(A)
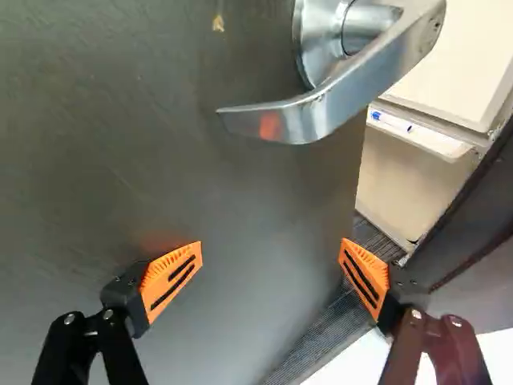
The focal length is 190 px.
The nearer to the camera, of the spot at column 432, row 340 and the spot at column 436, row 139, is the spot at column 432, row 340.
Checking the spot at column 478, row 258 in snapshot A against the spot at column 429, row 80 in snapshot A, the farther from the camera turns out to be the spot at column 429, row 80 in snapshot A.
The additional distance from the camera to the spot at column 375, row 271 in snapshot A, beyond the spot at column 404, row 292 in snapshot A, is 21 mm.
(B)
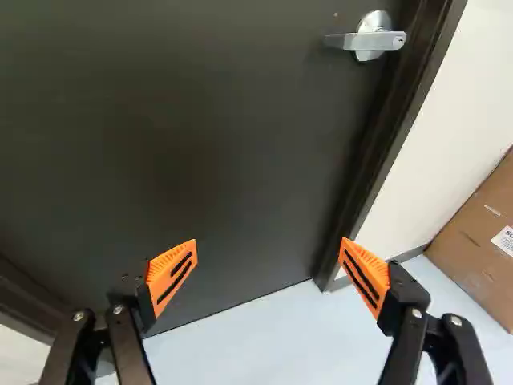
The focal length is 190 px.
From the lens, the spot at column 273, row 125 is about 414 mm away.
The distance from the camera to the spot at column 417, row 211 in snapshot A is 792 mm.
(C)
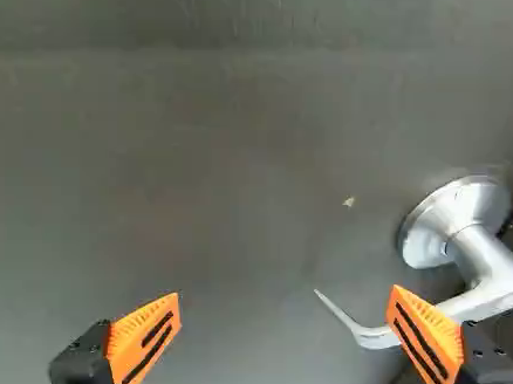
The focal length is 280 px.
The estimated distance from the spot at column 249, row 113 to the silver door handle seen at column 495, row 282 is 171 mm.
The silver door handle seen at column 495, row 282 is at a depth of 150 mm.
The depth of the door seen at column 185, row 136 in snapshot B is 371 mm.
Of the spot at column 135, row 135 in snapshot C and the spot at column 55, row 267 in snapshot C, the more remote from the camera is the spot at column 55, row 267 in snapshot C.
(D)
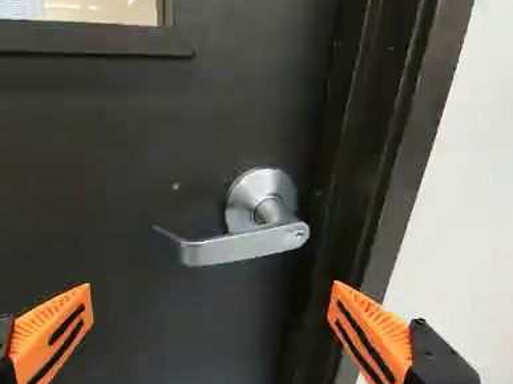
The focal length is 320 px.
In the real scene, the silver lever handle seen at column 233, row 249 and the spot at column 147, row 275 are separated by 109 mm, point to point.
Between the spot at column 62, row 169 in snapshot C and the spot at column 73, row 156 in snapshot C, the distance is 10 mm.
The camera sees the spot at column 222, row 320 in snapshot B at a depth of 826 mm.
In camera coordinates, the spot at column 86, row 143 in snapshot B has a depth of 324 mm.
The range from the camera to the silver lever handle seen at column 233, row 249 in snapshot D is 266 mm.
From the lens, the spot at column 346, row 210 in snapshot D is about 334 mm away.
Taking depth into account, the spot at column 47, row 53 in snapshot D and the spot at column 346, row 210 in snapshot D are 290 mm apart.
